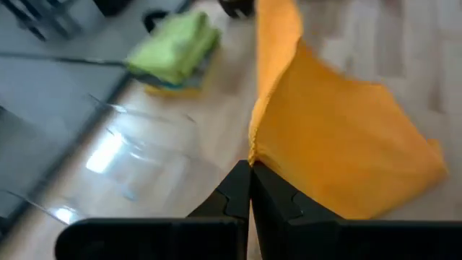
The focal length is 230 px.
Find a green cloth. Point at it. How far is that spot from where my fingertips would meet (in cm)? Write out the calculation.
Where the fingertips would meet: at (254, 172), depth: about 11.0 cm
Green cloth: at (169, 54), depth: about 46.0 cm
Forward = object depth - fingertip depth = 46.0 - 11.0 = 35.0 cm
Right of the fingertips: about -13.5 cm
Down from the fingertips: about -17.2 cm
Distance = sqrt(forward^2 + right^2 + down^2) = sqrt(35.0^2 + (-13.5)^2 + (-17.2)^2) = 41.3 cm
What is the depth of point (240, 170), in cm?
9.1
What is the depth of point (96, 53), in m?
2.625
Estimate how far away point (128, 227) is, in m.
0.034
